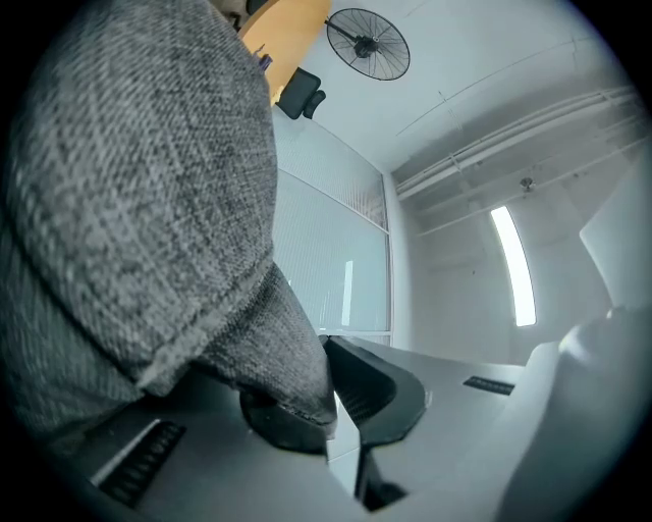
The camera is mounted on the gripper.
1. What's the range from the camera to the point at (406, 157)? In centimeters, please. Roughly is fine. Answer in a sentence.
The point at (406, 157) has a depth from the camera of 188 centimeters.
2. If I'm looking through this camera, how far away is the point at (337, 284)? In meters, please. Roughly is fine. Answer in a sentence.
Along the camera's viewing axis, the point at (337, 284) is 1.13 meters out.
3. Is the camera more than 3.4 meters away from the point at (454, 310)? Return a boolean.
false
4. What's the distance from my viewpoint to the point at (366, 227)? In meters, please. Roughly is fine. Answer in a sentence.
The estimated depth of the point at (366, 227) from the camera is 1.48 meters.
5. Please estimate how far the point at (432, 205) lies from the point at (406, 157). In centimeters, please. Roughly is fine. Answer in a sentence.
The real-world distance between the point at (432, 205) and the point at (406, 157) is approximately 84 centimeters.
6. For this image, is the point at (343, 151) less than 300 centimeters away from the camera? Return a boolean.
true
